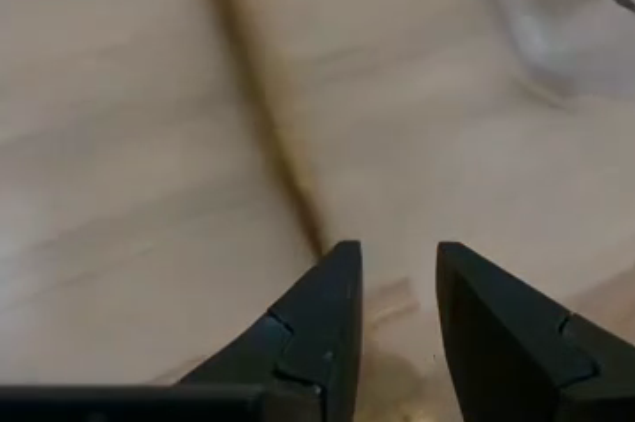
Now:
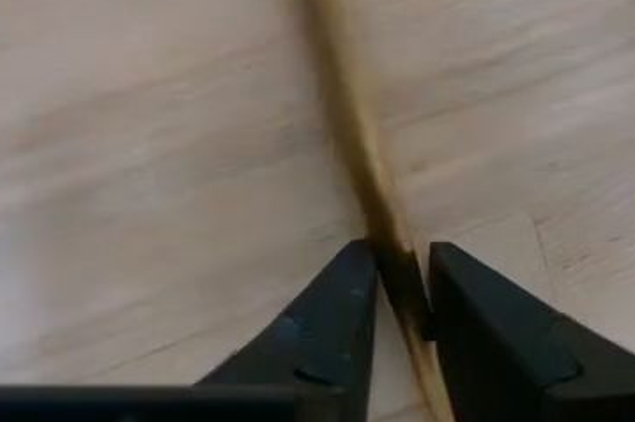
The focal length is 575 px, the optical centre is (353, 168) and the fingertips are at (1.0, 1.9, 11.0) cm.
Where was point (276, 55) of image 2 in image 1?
[189, 34]
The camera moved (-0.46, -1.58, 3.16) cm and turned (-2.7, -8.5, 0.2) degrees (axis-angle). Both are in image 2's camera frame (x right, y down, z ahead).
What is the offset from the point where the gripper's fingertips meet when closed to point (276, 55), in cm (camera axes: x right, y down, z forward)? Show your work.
Match in image 1: (189, 34)
Lens distortion: small
With the camera's turn undone = (189, 34) rotated by (2.7, 8.5, -0.2) degrees = (276, 10)
Parallax in y = 10 - 55 = -45 px
Pixels from centre = 10 - 168 = -158 px
Depth = (focal length * move down - pixels from centre * move ahead) / parallax = (575 * (-1.58) - (-158) * 3.16) / (-45) = (-908.5 - (-499.28)) / (-45) = -409.22 / (-45) = 9.1 cm
Right of the camera = (x - centre x) * depth / focal length = (276 - 353) * 9.1 / 575 = -1.2 cm
Down from the camera = (y - centre y) * depth / focal length = (55 - 168) * 9.1 / 575 = -1.8 cm
Offset = (right, down, depth) - fingertips = (-1.2, -1.8, 9.1) - (1.0, 1.9, 11.0) = (-2.2, -3.7, -1.9) cm
Would closing now pinch that exact spot? no
